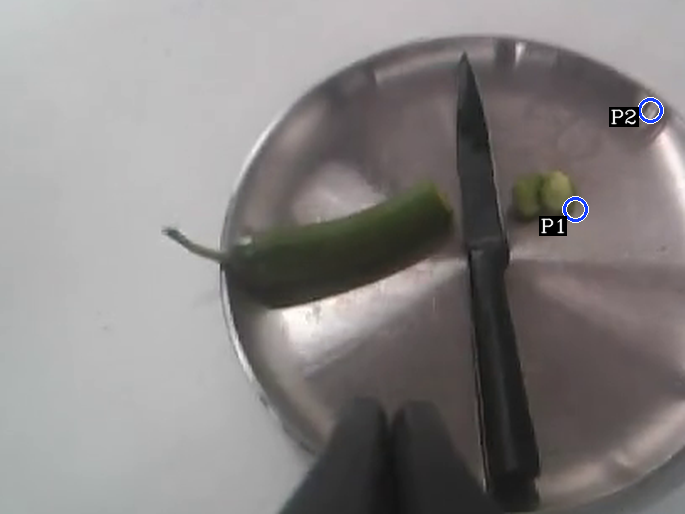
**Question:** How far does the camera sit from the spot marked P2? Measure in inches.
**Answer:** 17.6 inches

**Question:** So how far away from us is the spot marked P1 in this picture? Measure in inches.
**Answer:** 16.8 inches

